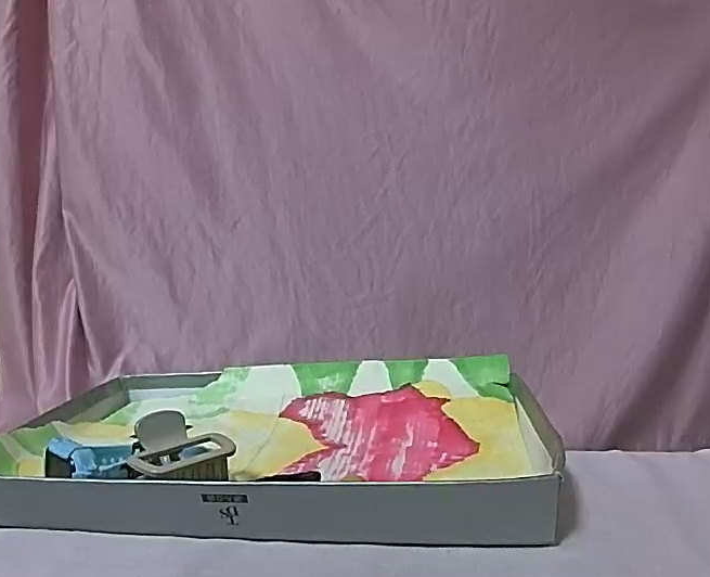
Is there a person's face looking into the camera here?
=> No, there isn't.
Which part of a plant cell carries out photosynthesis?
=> Photosynthesis takes place in the chloroplasts.
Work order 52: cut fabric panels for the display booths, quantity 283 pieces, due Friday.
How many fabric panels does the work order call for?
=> The work order calls for 283 pieces.
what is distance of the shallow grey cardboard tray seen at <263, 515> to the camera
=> The shallow grey cardboard tray seen at <263, 515> lies at roughly 306 mm from the camera.
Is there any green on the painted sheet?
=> Yes, there is.
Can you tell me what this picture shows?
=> A shallow grey box holding a brightly painted sheet and a few small objects sits on a pale surface in front of a pink cloth backdrop.
